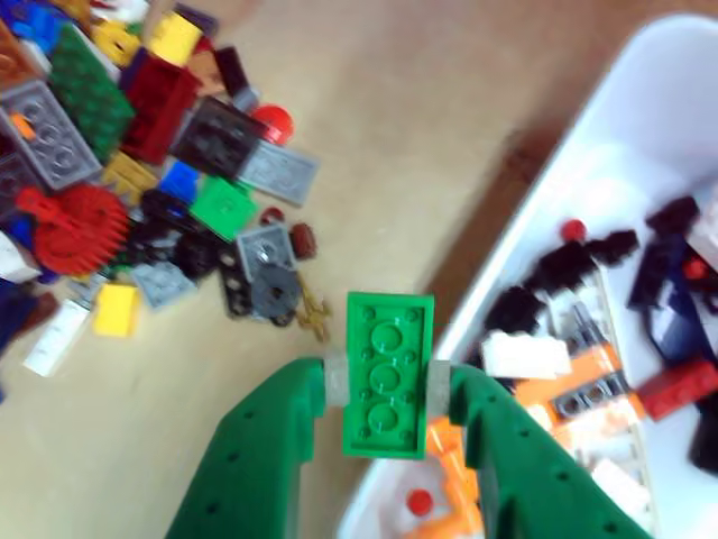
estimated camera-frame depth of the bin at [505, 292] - 130 millimetres
